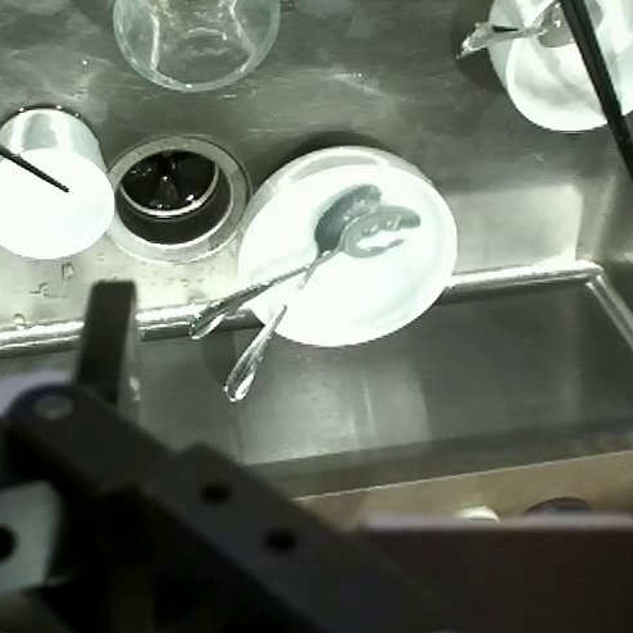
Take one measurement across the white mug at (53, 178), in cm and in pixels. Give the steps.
Real size ≈ 10.1 cm
Edges: (19, 255), (80, 120)
Size in the image = √((80 - 19)² + (255 - 120)²) = 148 px
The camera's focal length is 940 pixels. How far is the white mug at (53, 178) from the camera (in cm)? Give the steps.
Depth = focal length · real size / size in the image = 940 · 10.1 / 148 = 64.1 cm
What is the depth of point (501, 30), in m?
0.580
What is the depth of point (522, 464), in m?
0.665
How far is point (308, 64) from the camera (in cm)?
66.3
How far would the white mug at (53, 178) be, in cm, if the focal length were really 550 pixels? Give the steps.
Depth = focal length · real size / size in the image = 550 · 10.1 / 148 = 37.5 cm
